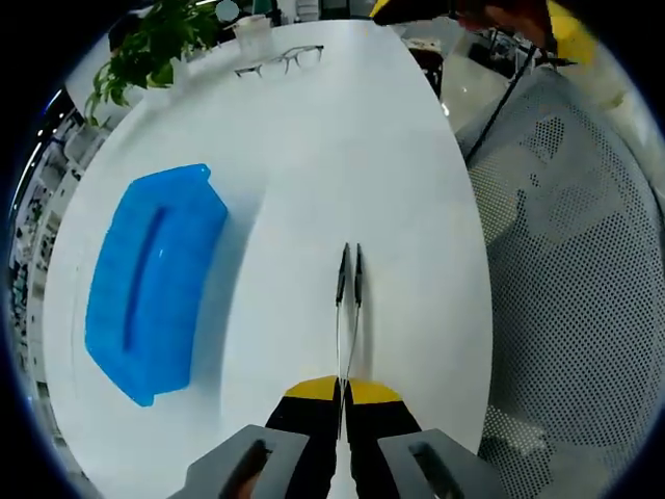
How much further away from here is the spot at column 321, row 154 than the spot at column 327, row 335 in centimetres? approximately 4.8 cm
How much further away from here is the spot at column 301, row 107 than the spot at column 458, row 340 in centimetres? approximately 8.1 cm
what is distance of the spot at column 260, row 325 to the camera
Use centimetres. approximately 13.6 cm
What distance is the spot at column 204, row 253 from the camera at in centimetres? approximately 13.9 cm
